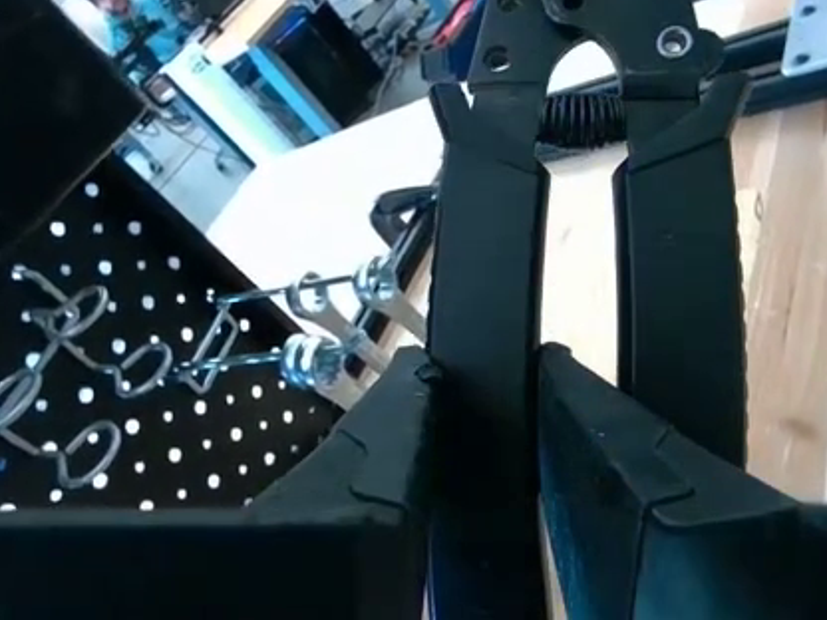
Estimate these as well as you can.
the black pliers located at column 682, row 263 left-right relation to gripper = Right
